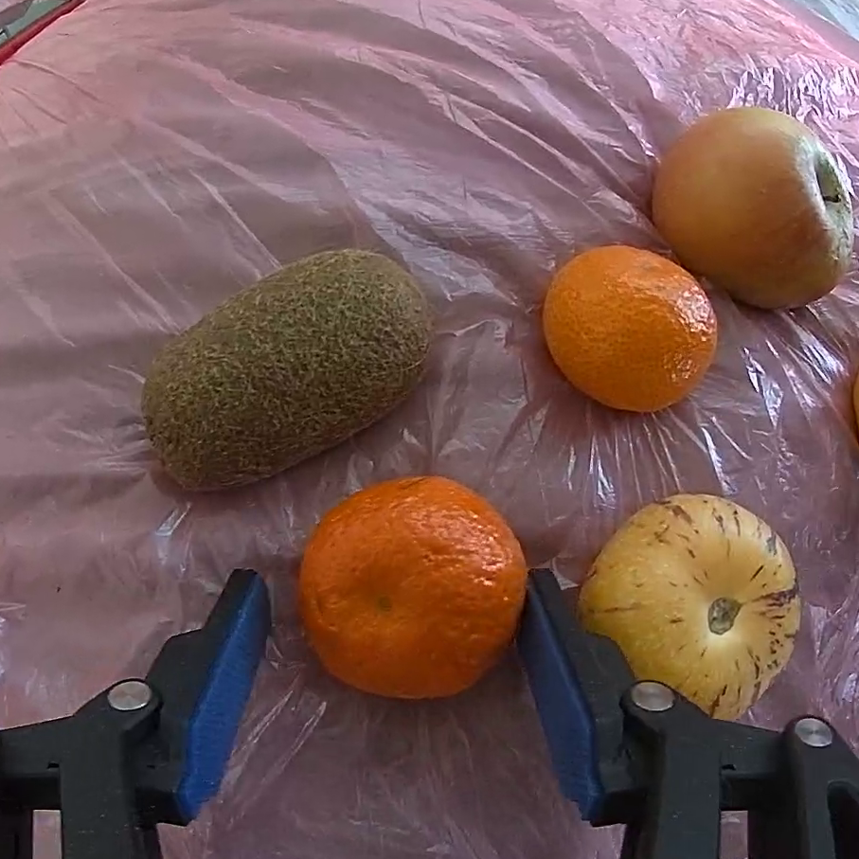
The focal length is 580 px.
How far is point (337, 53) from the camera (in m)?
0.16
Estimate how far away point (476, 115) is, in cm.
15.9
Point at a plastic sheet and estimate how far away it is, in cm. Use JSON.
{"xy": [449, 74], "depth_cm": 16.2}
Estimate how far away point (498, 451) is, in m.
0.14
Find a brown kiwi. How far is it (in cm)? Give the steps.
Pixel: (307, 356)
Edge pixels: (153, 449), (420, 289)
Size in the image = √((420 − 153)² + (449 − 289)²) = 311 px
True size ≈ 6.8 cm
Depth = focal length × true size / size in the image = 580 × 6.8 / 311 = 12.7 cm
